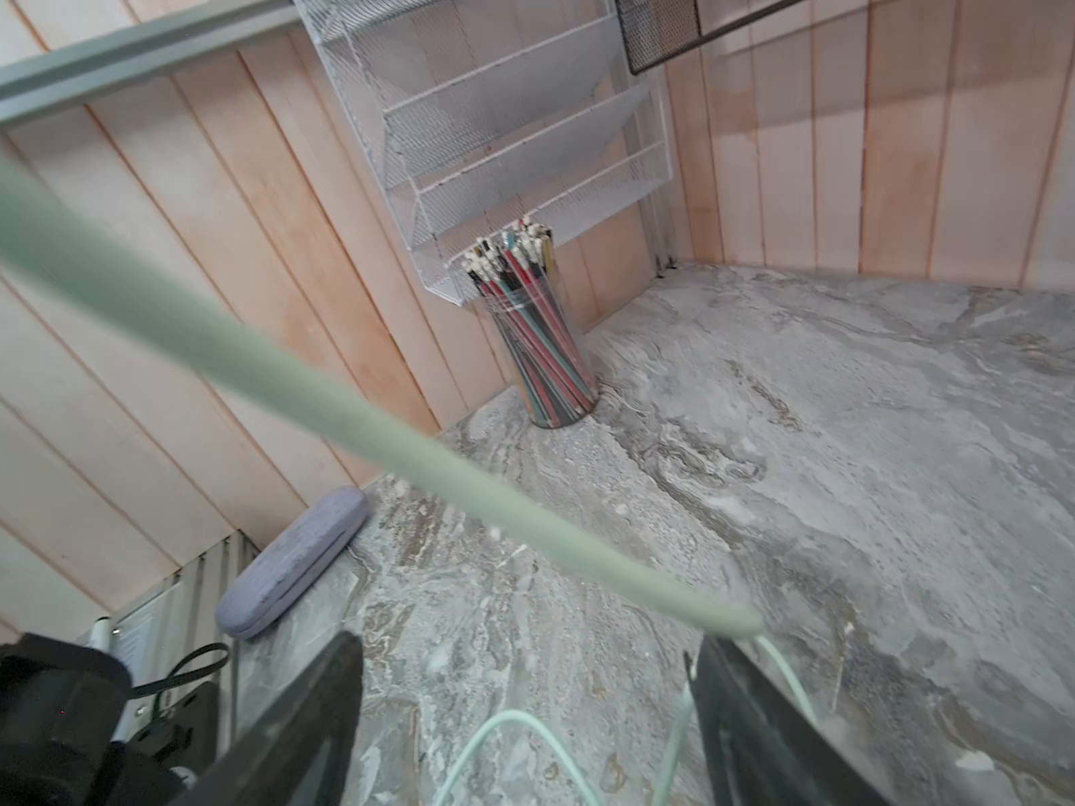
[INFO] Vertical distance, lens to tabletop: 10.9 inches.
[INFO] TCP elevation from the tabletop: 7.5 inches.
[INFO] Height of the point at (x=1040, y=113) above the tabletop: 4.6 inches.
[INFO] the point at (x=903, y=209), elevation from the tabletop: 1.9 inches.
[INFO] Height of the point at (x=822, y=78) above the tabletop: 7.1 inches.
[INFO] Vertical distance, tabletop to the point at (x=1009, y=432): 0.0 inches.
